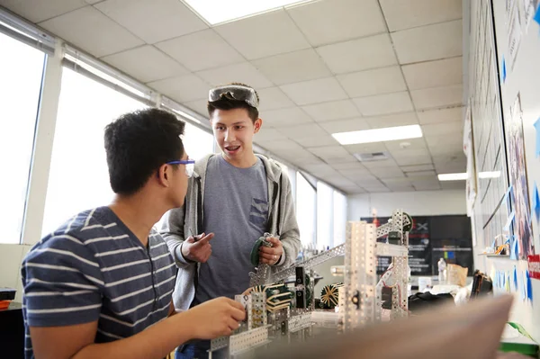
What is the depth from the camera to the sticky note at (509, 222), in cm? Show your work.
Opposite edges: (513, 211), (504, 231)
Physical span across the line of sight ≈ 7.8 cm
Apparent span = √((513 - 504)² + (231 - 211)²) = 22 px
Focal length ≈ 380 px
Depth = focal length × physical span / apparent span = 380 × 7.8 / 22 = 134.7 cm
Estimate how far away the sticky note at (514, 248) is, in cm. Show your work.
Opposite edges: (513, 235), (514, 259)
Physical span across the line of sight ≈ 8.1 cm
Apparent span = √((514 - 513)² + (259 - 235)²) = 24 px
Depth = focal length × physical span / apparent span = 380 × 8.1 / 24 = 128.2 cm
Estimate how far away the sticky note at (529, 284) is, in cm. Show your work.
Opposite edges: (528, 270), (530, 301)
Physical span across the line of sight ≈ 9.2 cm
Apparent span = √((530 - 528)² + (301 - 270)²) = 31 px
Depth = focal length × physical span / apparent span = 380 × 9.2 / 31 = 112.8 cm
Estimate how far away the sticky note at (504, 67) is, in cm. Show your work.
Opposite edges: (503, 56), (504, 82)
Physical span across the line of sight ≈ 8.8 cm
Apparent span = √((504 - 503)² + (82 - 56)²) = 26 px
Depth = focal length × physical span / apparent span = 380 × 8.8 / 26 = 128.6 cm
